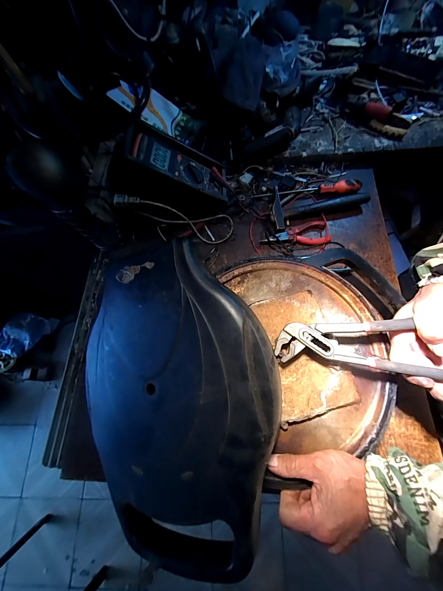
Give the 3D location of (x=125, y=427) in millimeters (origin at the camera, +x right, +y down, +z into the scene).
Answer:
(-128, 177, 300)

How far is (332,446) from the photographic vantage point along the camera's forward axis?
288 millimetres

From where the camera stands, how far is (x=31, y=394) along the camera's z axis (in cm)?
115.7

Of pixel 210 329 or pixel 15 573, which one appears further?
pixel 15 573

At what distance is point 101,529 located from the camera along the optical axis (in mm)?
947

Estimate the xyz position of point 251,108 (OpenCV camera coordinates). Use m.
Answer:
(0.066, -0.409, 0.492)

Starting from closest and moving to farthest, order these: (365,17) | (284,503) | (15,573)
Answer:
(284,503) < (365,17) < (15,573)

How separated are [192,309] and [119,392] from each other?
161 millimetres

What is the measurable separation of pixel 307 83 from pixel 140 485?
83.5cm

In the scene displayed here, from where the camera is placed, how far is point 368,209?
49.4 centimetres

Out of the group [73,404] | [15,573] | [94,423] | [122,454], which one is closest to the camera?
[122,454]

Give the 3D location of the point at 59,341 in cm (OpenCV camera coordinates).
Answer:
(-90.6, 25.7, 125.2)

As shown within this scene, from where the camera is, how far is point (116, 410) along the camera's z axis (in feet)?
1.015

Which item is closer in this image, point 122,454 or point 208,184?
point 122,454

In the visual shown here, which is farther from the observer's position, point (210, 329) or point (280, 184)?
point (280, 184)

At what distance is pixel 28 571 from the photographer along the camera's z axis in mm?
912

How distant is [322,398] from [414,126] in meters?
0.650

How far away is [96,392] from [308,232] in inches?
19.18

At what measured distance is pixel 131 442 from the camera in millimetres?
294

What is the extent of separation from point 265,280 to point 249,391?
177 millimetres

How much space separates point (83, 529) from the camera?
947 millimetres

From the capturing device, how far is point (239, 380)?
0.821 feet

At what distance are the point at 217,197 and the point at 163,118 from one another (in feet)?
0.702
